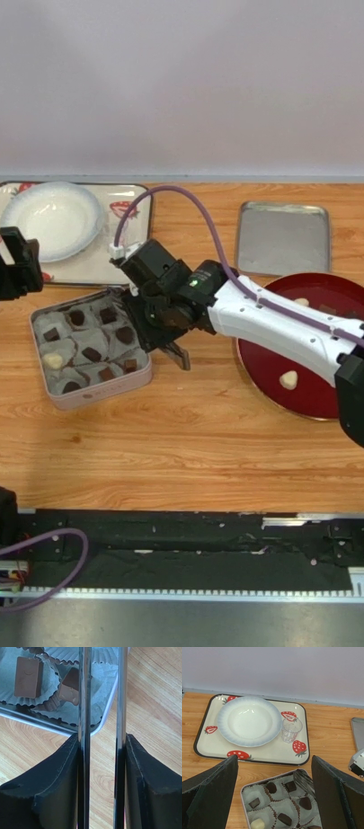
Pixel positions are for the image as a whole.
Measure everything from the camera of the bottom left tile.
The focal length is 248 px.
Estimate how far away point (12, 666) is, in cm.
22.3
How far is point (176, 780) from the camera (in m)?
0.08
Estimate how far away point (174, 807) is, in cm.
4.4
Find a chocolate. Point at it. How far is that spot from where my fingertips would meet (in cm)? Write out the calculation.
Where the fingertips would meet: pixel (100, 739), depth ≈ 14.9 cm
Chocolate: pixel (28, 677), depth ≈ 22.0 cm
Forward = object depth - fingertip depth = 22.0 - 14.9 = 7.1 cm
Right of the fingertips ≈ -6.5 cm
Down from the fingertips ≈ -4.7 cm
Straight-line distance = sqrt(forward^2 + right^2 + down^2) = sqrt(7.1^2 + (-6.5)^2 + (-4.7)^2) = 10.7 cm
